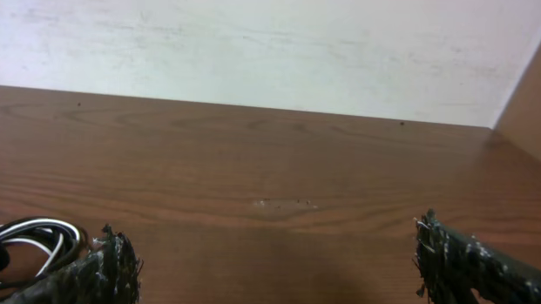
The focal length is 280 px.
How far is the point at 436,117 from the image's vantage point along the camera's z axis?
626mm

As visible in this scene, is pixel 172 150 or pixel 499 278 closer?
pixel 499 278

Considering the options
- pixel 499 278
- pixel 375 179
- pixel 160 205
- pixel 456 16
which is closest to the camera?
pixel 499 278

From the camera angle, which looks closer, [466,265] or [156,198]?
[466,265]

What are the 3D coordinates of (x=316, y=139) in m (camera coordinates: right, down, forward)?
(0.084, -0.022, 0.515)

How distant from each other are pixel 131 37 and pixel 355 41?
428 millimetres

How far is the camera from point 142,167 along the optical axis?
392 mm

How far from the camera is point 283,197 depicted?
0.371 metres

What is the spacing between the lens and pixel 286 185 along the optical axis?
39.2 centimetres

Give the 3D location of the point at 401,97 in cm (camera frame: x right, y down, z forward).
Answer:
(27.9, -11.5, 60.2)

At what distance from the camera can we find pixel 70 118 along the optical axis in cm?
49.0

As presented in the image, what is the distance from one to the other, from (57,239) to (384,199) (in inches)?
15.00

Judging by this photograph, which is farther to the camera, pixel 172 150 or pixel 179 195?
pixel 172 150

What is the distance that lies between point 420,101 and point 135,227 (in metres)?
0.589

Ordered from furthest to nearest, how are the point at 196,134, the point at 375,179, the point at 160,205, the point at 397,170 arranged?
1. the point at 196,134
2. the point at 397,170
3. the point at 375,179
4. the point at 160,205

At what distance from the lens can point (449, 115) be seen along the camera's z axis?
0.624 metres

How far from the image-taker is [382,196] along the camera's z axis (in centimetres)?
39.5

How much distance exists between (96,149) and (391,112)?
1.864ft

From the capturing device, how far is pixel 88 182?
0.355m

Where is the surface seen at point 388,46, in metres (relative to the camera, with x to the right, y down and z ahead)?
(0.229, -0.205, 0.548)

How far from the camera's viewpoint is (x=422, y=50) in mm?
553

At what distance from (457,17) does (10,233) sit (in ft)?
2.390

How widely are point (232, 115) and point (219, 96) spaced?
60mm
